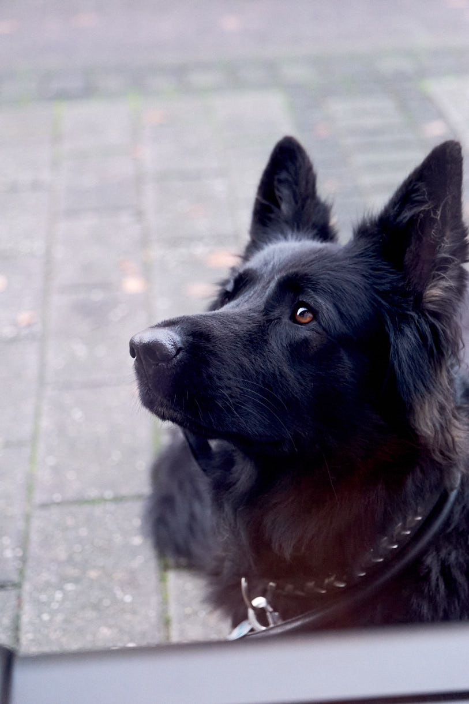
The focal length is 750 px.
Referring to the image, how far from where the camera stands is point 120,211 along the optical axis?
4.68 meters

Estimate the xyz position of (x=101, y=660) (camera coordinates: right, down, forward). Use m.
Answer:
(-0.18, 0.41, 1.01)

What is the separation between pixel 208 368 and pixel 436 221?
0.65 metres

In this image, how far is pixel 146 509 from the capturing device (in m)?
2.68

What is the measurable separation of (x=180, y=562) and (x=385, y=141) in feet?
11.8

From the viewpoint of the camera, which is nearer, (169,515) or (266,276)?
(266,276)

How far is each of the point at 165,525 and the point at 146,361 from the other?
3.09 feet

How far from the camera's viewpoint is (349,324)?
192cm

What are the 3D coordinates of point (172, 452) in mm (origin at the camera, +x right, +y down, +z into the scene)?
(-221, 358, 2680)

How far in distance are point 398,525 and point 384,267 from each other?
68 cm

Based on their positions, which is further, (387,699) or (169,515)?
(169,515)

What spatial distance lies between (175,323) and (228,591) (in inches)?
36.1

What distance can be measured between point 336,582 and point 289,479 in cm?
30

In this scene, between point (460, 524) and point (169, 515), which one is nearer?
point (460, 524)

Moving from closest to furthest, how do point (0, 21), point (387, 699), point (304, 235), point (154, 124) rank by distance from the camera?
point (387, 699) < point (304, 235) < point (154, 124) < point (0, 21)

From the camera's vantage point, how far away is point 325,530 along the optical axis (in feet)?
6.67

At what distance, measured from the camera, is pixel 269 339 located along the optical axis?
1.94m

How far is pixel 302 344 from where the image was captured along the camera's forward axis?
6.32ft

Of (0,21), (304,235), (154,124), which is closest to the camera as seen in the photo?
(304,235)

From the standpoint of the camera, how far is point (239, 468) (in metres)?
2.13

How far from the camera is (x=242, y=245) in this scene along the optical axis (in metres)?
4.23

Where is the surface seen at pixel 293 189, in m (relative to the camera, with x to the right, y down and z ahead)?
(0.19, -0.51, 2.33)

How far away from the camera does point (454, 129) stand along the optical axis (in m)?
5.25
